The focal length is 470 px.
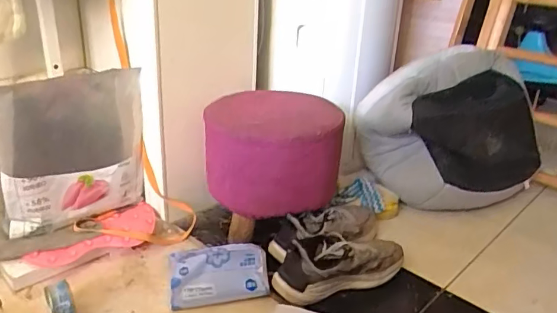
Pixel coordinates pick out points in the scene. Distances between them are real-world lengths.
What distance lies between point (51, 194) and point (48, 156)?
0.070 m

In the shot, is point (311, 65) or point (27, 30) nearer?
point (27, 30)

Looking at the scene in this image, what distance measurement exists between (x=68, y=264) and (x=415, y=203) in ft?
2.515

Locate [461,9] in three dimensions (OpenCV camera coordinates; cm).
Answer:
(53.5, -42.9, 137.8)

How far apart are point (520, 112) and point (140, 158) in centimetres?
90.3

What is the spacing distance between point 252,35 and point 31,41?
626mm

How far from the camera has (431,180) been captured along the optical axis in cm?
110.2

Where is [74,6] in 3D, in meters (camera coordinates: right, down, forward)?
(-0.440, -0.323, 1.021)

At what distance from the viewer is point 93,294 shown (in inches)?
34.20

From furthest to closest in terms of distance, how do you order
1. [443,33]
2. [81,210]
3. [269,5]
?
[443,33] → [269,5] → [81,210]

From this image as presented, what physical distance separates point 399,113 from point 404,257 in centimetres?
32.4

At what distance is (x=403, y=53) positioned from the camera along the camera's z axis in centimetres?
154.6

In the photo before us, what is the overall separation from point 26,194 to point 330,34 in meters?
0.780

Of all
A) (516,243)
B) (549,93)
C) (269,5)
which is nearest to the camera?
(516,243)

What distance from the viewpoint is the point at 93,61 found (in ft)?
3.648

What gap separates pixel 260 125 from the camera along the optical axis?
90.7 cm

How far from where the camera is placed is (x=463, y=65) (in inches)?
43.60

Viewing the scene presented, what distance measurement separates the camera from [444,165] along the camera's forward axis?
42.81 inches

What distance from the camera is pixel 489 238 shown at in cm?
105.0

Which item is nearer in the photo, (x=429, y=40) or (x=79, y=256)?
(x=79, y=256)

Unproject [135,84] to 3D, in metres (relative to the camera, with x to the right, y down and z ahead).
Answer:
(-0.269, -0.136, 0.891)

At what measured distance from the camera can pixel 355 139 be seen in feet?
3.828

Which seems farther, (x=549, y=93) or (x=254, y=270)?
(x=549, y=93)
